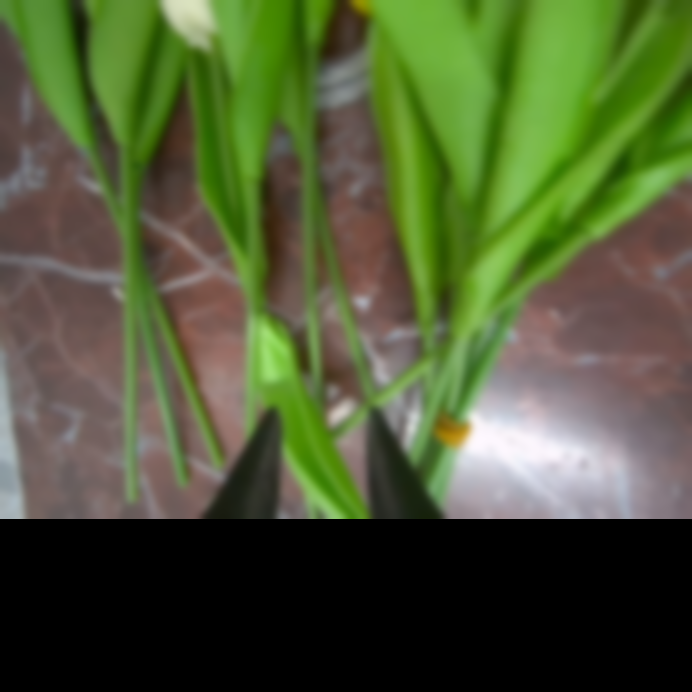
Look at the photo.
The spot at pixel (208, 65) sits 117 mm from the camera.
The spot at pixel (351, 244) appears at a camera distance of 132 mm.
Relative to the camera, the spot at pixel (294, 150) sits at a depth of 129 mm.
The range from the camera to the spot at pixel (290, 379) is 127 mm.
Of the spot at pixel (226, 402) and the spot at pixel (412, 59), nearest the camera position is the spot at pixel (412, 59).
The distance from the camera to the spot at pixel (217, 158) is 118 mm.
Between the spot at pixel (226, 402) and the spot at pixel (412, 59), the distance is 169 mm.
